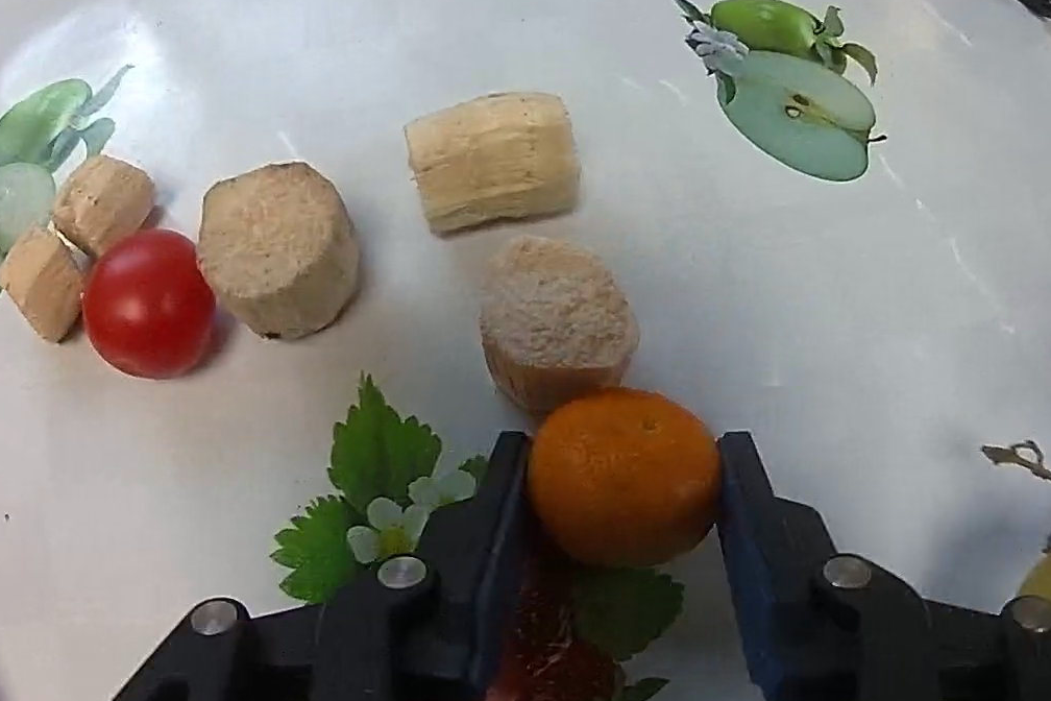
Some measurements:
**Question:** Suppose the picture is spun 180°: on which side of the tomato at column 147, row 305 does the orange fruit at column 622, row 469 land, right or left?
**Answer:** left

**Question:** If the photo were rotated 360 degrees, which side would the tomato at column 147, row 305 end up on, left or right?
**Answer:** left

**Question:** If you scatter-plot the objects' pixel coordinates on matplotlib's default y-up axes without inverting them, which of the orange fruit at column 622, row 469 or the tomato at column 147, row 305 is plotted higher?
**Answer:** the orange fruit

